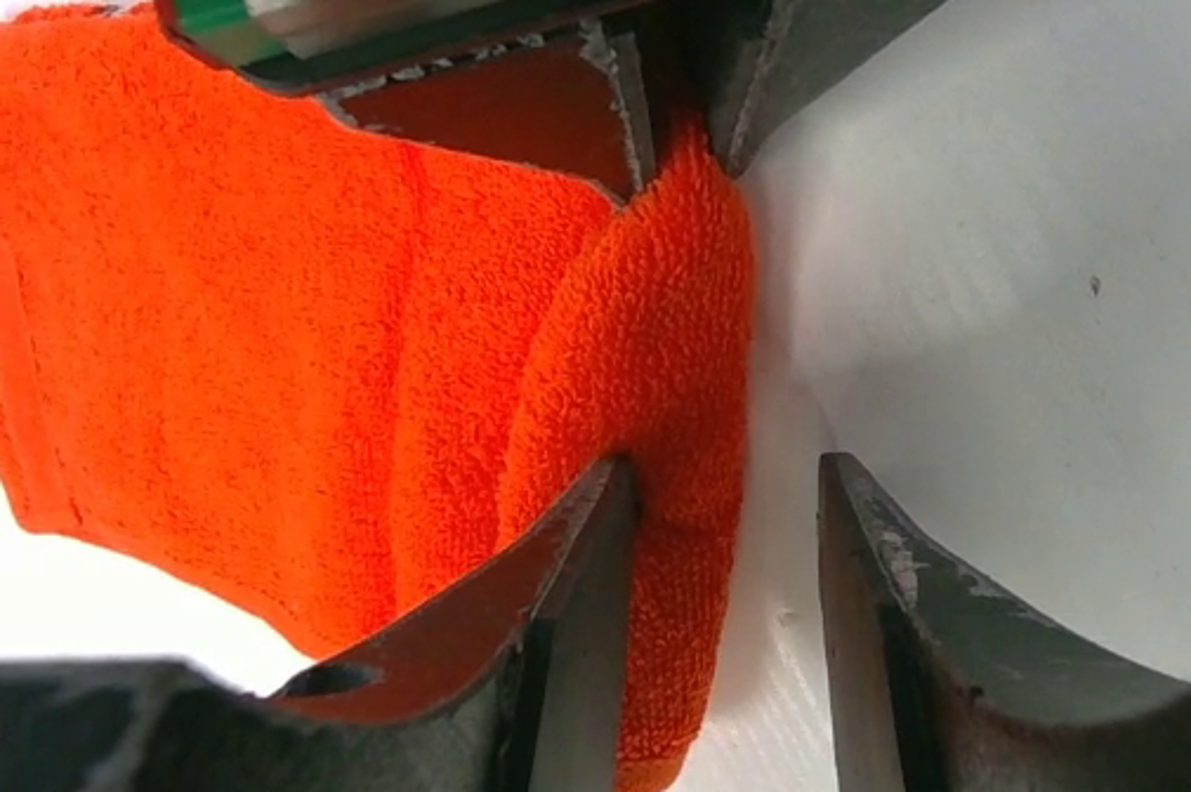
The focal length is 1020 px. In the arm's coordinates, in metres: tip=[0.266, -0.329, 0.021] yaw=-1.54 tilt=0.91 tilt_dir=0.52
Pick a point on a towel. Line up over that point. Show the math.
Towel: at (336, 328)
Where the gripper would land: (724, 476)
Offset right in the image ~ -0.079 m
Offset up in the image ~ 0.018 m
Image right, in the arm's axes = (cos(yaw), sin(yaw)) = (cos(-1.54), sin(-1.54)) = (0.031, -1.000)
Image up, in the arm's axes = (-sin(yaw), cos(yaw)) = (1.000, 0.031)
Move = offset right * image right + offset up * image up = -0.079 * (0.031, -1.000) + 0.018 * (1.000, 0.031) = (0.016, 0.080) m
Goal = tip + move = (0.266, -0.329) + (0.016, 0.080) = (0.282, -0.249) m
Distance to move = sqrt(0.016**2 + 0.080**2) = 0.082 m
Already lined up (within 0.02 m)? 0.082 >= 0.02, so no
